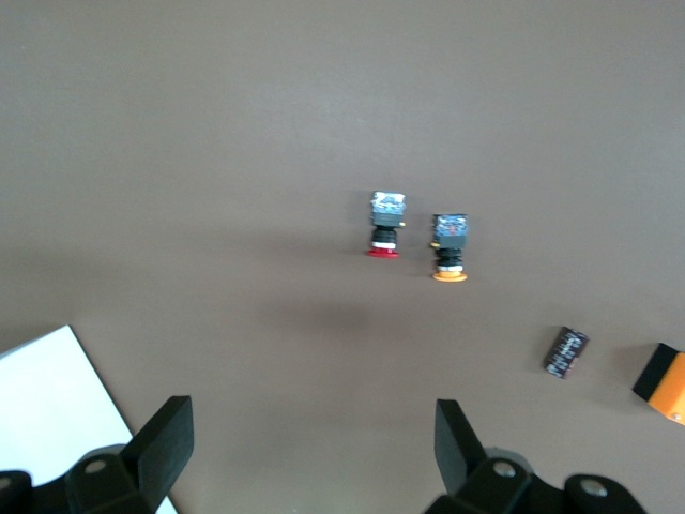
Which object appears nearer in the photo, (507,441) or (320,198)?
(320,198)

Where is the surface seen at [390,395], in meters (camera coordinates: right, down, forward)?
(0.060, 0.184, 0.557)

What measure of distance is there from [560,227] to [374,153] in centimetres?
24.8

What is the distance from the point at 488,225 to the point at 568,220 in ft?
0.326

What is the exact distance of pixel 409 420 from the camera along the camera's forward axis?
0.564 m

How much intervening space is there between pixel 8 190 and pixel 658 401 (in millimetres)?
845

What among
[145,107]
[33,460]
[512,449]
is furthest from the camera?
[512,449]

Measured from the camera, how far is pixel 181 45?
0.467 metres

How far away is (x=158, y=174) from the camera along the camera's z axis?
1.629ft

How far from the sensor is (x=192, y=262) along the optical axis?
1.703 feet

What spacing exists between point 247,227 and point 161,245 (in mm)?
112

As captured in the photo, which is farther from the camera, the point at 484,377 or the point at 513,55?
the point at 484,377

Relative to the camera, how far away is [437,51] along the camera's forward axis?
0.468 metres

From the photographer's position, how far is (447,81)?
0.475 meters

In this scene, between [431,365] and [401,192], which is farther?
[431,365]

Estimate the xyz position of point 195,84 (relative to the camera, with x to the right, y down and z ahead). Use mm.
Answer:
(-173, -202, 475)

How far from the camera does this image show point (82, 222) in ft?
1.668

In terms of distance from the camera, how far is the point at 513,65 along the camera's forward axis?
0.471 m

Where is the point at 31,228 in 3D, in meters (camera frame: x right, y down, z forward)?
(-0.390, -0.037, 0.510)

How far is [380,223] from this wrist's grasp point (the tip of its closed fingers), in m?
0.337

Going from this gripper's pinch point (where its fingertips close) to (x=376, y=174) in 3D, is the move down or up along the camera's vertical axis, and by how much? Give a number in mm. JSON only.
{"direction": "up", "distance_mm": 161}

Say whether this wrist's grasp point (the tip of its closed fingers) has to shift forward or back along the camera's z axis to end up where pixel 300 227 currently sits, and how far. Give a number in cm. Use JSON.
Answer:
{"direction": "forward", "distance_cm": 34.6}

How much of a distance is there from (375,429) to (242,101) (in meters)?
0.456

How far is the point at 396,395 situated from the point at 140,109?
1.572 ft

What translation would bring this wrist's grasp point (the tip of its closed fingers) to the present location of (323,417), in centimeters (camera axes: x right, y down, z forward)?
(-1.8, 15.6, 39.9)

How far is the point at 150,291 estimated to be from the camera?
52.7 cm

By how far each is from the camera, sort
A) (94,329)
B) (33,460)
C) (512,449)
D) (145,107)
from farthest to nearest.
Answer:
(512,449) → (94,329) → (145,107) → (33,460)
